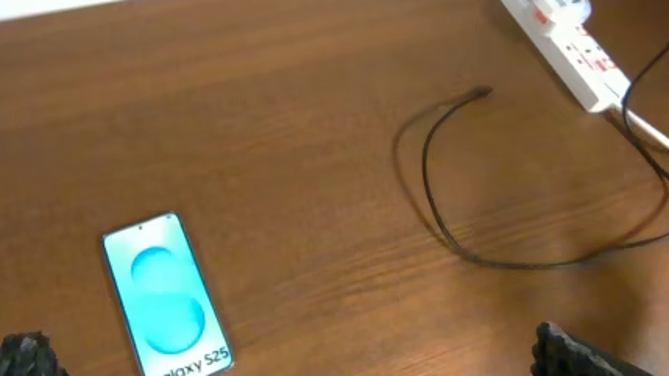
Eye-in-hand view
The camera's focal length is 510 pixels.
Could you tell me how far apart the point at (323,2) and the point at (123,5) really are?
Straight line: 24 centimeters.
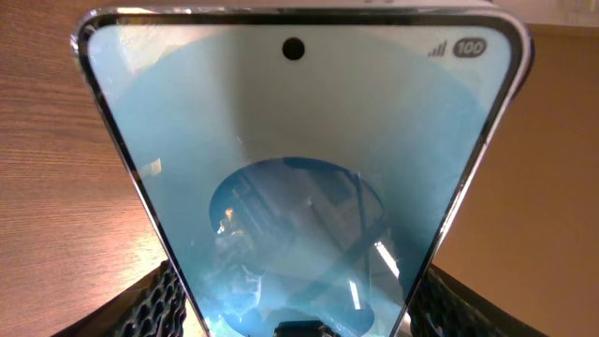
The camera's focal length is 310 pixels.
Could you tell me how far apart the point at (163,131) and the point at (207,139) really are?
Straight line: 1 centimeter.
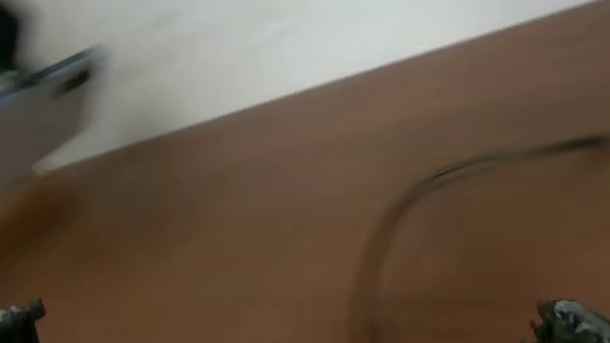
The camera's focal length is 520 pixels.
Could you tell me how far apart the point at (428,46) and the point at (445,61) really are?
Straight line: 4 centimeters.
